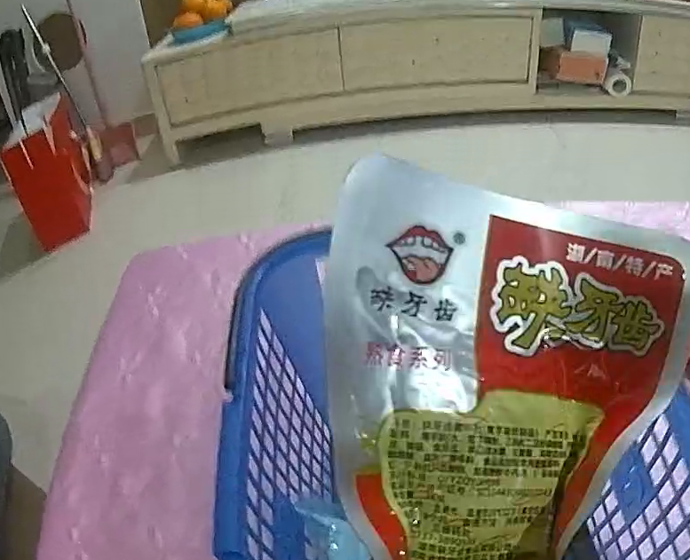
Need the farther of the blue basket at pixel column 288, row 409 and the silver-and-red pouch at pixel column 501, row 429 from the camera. blue basket
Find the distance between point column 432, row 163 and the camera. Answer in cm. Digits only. 142.7
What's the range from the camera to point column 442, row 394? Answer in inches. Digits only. 3.9
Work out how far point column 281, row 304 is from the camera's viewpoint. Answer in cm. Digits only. 27.4
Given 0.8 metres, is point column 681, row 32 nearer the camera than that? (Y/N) N
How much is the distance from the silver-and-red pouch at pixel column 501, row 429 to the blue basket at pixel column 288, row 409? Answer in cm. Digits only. 17.3
